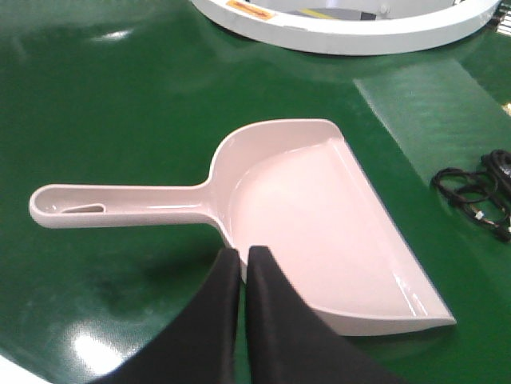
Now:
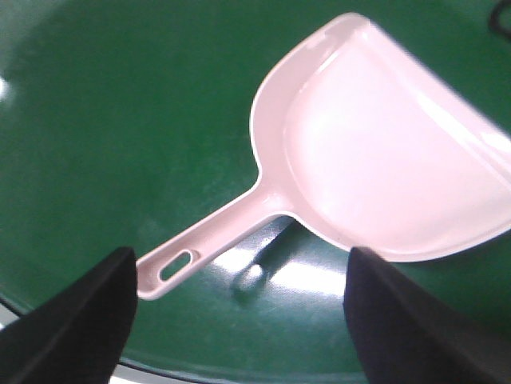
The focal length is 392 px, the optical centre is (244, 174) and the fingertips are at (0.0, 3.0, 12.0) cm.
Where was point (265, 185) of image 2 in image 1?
[206, 192]
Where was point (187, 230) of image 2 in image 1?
[115, 188]
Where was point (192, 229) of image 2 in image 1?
[120, 188]
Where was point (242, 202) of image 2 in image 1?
[176, 193]
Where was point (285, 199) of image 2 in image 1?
[215, 214]
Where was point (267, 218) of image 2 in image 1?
[192, 214]
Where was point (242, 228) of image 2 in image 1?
[164, 210]
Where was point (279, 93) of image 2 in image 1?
[252, 146]
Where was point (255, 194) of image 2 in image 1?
[190, 196]
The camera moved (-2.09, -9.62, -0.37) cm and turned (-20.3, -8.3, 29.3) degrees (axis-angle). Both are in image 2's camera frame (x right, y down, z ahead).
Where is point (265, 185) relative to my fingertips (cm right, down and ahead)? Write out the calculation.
Match in image 1: (206, 192)
Lens distortion: small
With the camera's turn undone = (206, 192) rotated by (20.3, 8.3, -29.3) degrees = (239, 58)
Disparity in y = 58 - 185 = -127 px
Pixels from centre = 58 - 174 = -116 px
Depth = (focal length * move down - pixels from centre * move ahead) / disparity = (392 * (-9.62) - (-116) * (-0.37)) / (-127) = (-3771.04 - 42.92) / (-127) = -3813.96 / (-127) = 30.0 cm
Right of the camera = (x - centre x) * depth / focal length = (265 - 244) * 30.0 / 392 = 1.6 cm
Down from the camera = (y - centre y) * depth / focal length = (185 - 174) * 30.0 / 392 = 0.8 cm
Offset = (right, down, depth) - fingertips = (1.6, 0.8, 30.0) - (0.0, 3.0, 12.0) = (1.6, -2.2, 18.0) cm
Would the fingertips close on that exact spot? no
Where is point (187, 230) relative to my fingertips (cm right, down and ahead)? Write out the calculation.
Match in image 1: (115, 188)
Lens distortion: small
With the camera's turn undone = (115, 188) rotated by (20.3, 8.3, -29.3) degrees = (159, 101)
Disparity in y = 101 - 230 = -129 px
Pixels from centre = 101 - 174 = -73 px
Depth = (focal length * move down - pixels from centre * move ahead) / disparity = (392 * (-9.62) - (-73) * (-0.37)) / (-129) = (-3771.04 - 27.01) / (-129) = -3798.05 / (-129) = 29.4 cm
Right of the camera = (x - centre x) * depth / focal length = (187 - 244) * 29.4 / 392 = -4.3 cm
Down from the camera = (y - centre y) * depth / focal length = (230 - 174) * 29.4 / 392 = 4.2 cm
Offset = (right, down, depth) - fingertips = (-4.3, 4.2, 29.4) - (0.0, 3.0, 12.0) = (-4.3, 1.2, 17.4) cm
Would the fingertips close on that exact spot? no
